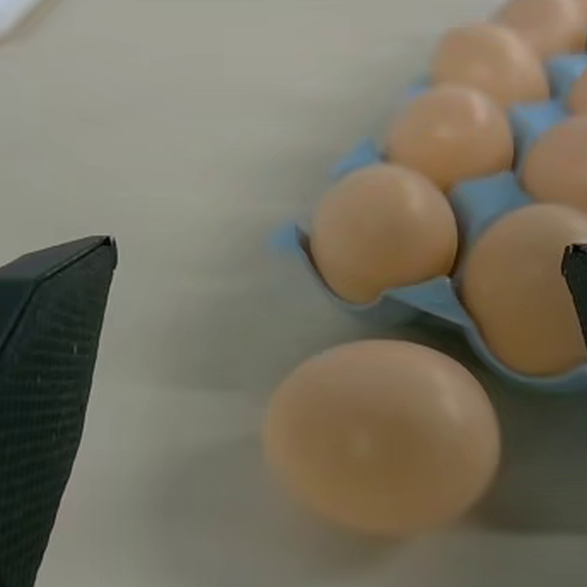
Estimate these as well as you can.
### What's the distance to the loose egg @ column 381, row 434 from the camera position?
Around 0.126 metres.

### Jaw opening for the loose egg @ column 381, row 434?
0.048 metres, roughly.

